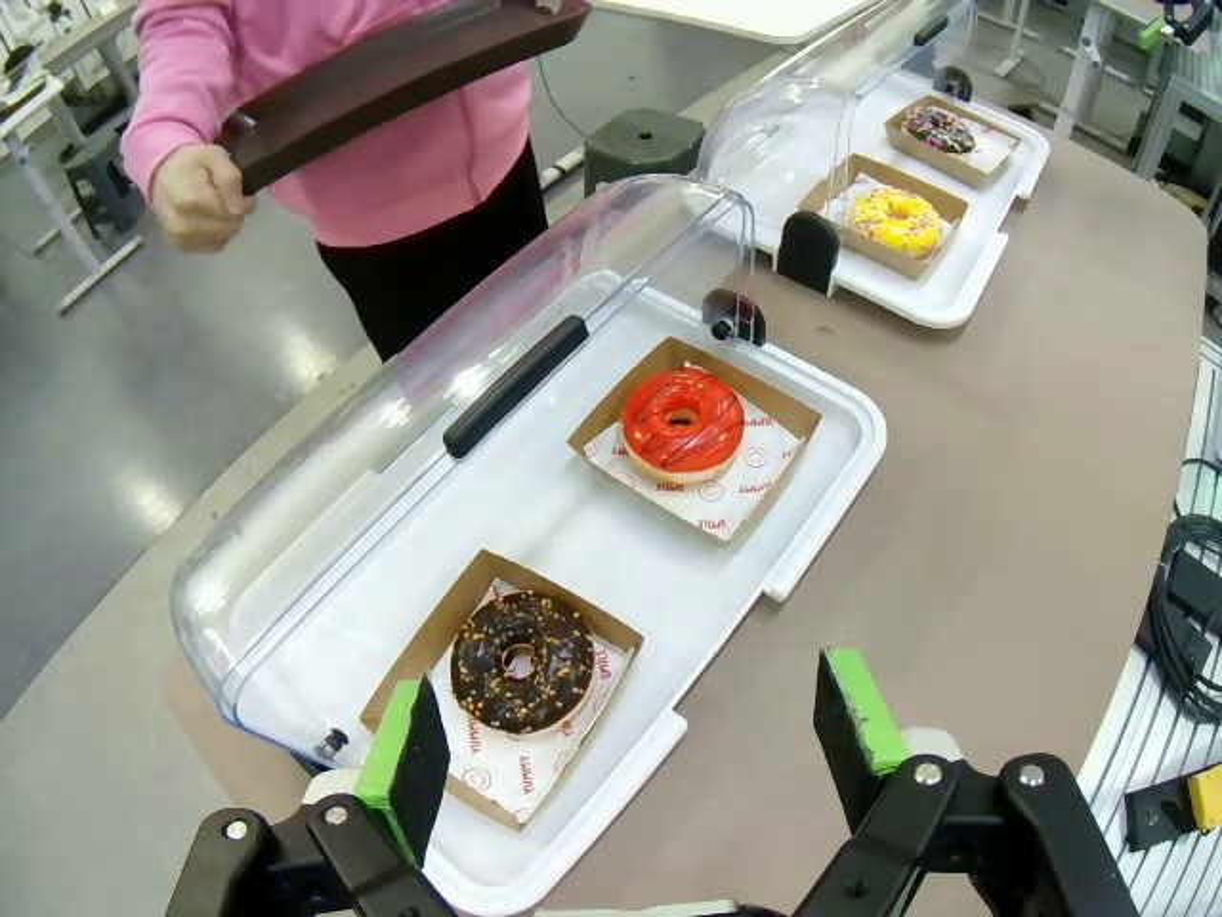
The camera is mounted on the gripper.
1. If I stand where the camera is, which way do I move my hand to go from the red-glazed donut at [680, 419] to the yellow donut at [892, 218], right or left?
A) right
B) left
A)
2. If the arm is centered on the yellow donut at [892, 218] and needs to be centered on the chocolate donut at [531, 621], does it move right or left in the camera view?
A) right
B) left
B)
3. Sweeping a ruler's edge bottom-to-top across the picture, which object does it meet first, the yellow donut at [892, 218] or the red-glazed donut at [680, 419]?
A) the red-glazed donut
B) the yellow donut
A)
